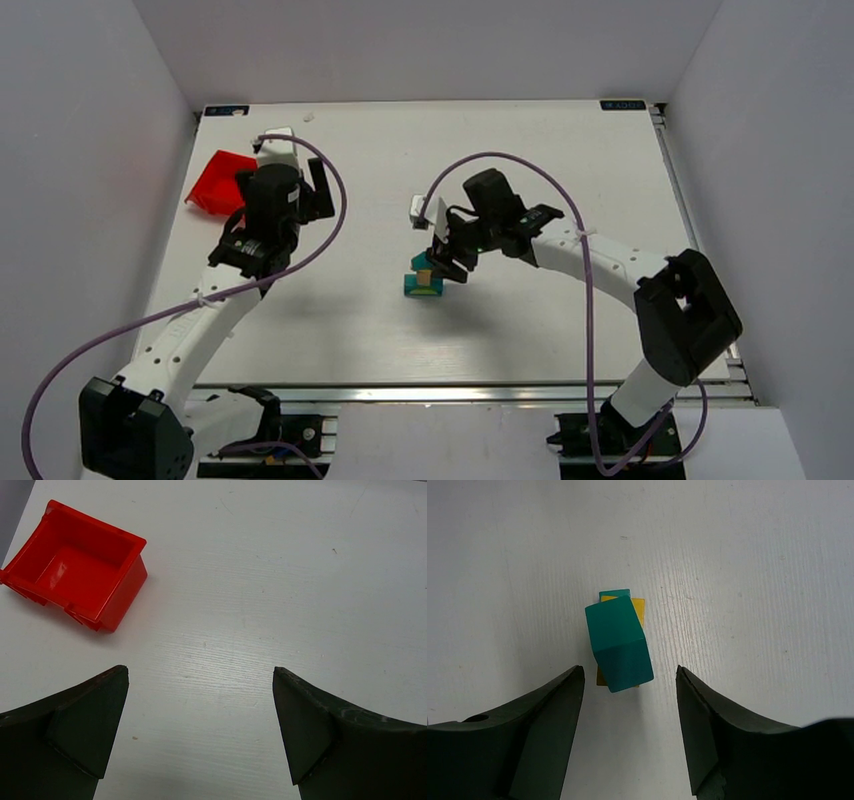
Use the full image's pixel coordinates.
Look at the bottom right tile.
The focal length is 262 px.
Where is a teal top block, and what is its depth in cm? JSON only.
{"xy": [618, 650], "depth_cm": 12.2}
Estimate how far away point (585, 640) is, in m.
0.24
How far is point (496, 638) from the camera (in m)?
0.24
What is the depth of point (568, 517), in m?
0.24
